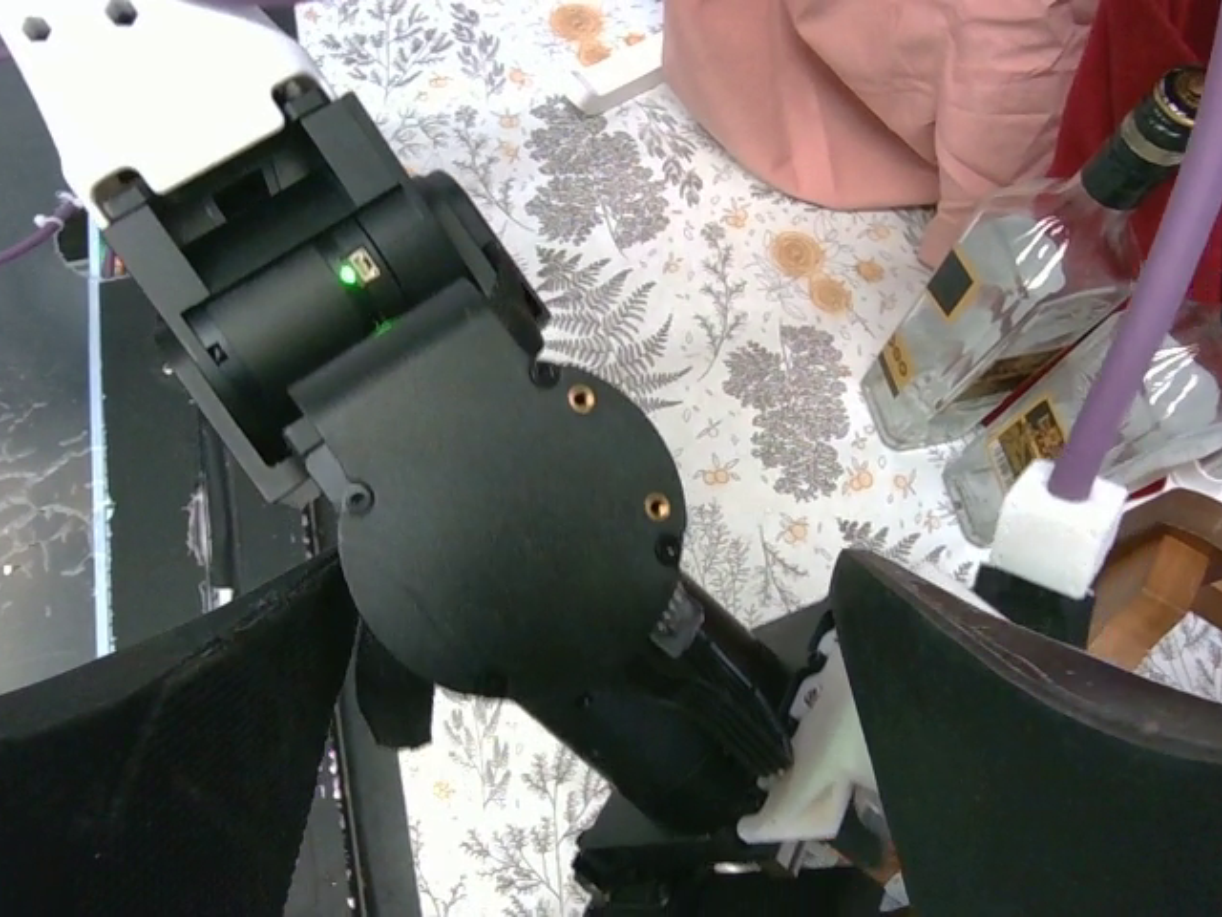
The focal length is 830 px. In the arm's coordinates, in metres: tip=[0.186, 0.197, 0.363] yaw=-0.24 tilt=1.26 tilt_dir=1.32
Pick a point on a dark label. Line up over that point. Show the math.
Dark label: pixel (949, 287)
Going straight down, the gripper lands at: (601, 569)
Error right in the image: about 0.191 m
Error up in the image: about 0.216 m
Image right, in the arm's axes = (cos(yaw), sin(yaw)) = (cos(-0.24), sin(-0.24)) = (0.971, -0.238)
Image up, in the arm's axes = (-sin(yaw), cos(yaw)) = (0.238, 0.971)
Move = error right * image right + error up * image up = 0.191 * (0.971, -0.238) + 0.216 * (0.238, 0.971) = (0.237, 0.164) m
Goal = tip + move = (0.186, 0.197) + (0.237, 0.164) = (0.423, 0.361) m
Length of the move = sqrt(0.237^2 + 0.164^2) = 0.288 m
Lined up already (within 0.02 m)? 0.288 >= 0.02, so no
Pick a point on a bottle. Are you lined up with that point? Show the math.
Bottle: pixel (1033, 277)
Going straight down, the gripper lands at: (601, 569)
Error right in the image: about 0.210 m
Error up in the image: about 0.191 m
Image right, in the arm's axes = (cos(yaw), sin(yaw)) = (cos(-0.24), sin(-0.24)) = (0.971, -0.238)
Image up, in the arm's axes = (-sin(yaw), cos(yaw)) = (0.238, 0.971)
Move = error right * image right + error up * image up = 0.210 * (0.971, -0.238) + 0.191 * (0.238, 0.971) = (0.249, 0.135) m
Goal = tip + move = (0.186, 0.197) + (0.249, 0.135) = (0.435, 0.332) m
Length of the move = sqrt(0.249^2 + 0.135^2) = 0.283 m
Lined up (within 0.02 m)? 0.283 >= 0.02, so no
